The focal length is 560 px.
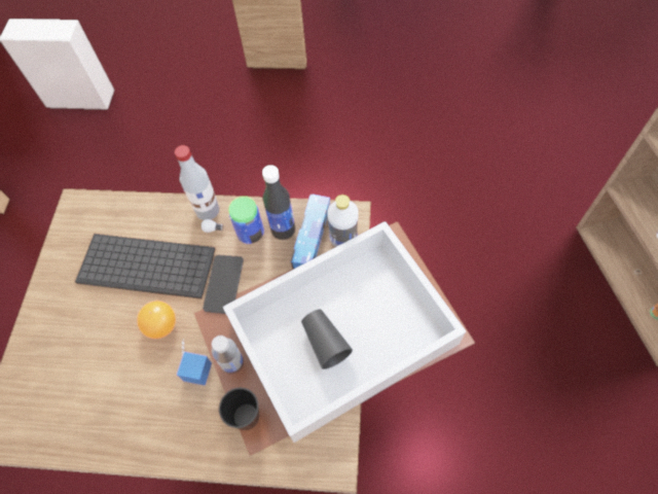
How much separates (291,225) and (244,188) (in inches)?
42.24

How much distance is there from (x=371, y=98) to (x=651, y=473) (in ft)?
5.830

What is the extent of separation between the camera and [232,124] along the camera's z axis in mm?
2492

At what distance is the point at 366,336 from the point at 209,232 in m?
0.451

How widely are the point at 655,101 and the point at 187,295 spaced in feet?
7.343

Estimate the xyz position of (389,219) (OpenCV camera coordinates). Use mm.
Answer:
(238, -108, 2223)

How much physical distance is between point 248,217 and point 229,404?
1.305 feet

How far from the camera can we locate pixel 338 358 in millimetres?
1181

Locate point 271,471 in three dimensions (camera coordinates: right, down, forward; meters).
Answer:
(-0.111, 0.435, 1.088)

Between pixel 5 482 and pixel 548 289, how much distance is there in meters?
1.958

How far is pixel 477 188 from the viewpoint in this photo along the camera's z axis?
2.275 metres

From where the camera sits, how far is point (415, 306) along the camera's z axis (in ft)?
4.053

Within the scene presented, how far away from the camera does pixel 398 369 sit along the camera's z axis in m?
1.097

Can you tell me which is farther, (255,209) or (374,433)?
(374,433)

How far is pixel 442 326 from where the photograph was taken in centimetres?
119.8

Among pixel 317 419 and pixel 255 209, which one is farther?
pixel 255 209

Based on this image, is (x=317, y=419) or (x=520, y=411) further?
(x=520, y=411)

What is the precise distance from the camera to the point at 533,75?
2.553 metres

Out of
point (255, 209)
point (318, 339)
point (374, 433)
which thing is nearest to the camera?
point (318, 339)

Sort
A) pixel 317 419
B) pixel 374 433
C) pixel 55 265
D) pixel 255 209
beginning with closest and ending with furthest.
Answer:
pixel 317 419 < pixel 255 209 < pixel 55 265 < pixel 374 433

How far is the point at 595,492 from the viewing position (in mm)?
1728

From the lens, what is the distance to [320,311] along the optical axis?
117.7cm

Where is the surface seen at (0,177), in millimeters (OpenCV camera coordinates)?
(-1406, -297, 2405)
